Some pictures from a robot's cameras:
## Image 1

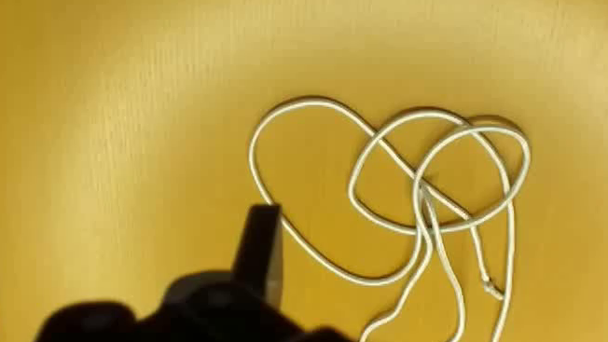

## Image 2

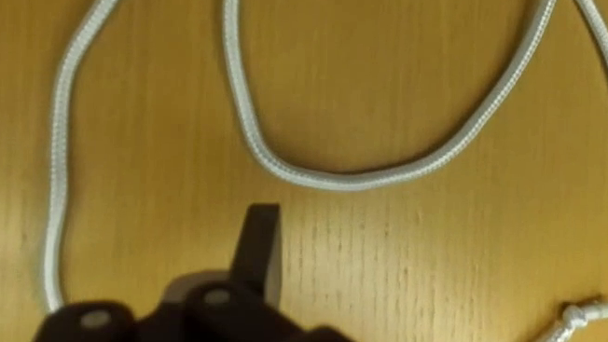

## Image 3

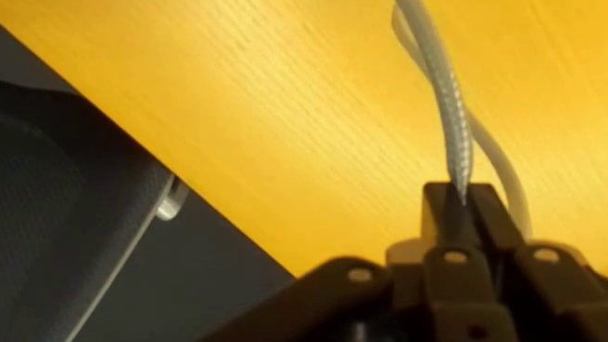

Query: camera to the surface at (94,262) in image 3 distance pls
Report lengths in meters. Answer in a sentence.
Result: I'd estimate 0.397 metres.
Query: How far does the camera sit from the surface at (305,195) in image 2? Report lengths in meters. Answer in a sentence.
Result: It's about 0.272 metres away.
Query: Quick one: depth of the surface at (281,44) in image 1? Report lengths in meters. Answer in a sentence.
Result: The depth is 0.587 metres.
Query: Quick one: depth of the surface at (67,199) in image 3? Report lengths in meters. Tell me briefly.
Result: Approximately 0.420 metres.
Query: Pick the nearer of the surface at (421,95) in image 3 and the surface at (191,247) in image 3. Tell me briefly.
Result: Looks like the surface at (421,95) in image 3.
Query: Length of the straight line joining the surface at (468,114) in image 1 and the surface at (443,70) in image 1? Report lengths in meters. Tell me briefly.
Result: ~0.047 metres
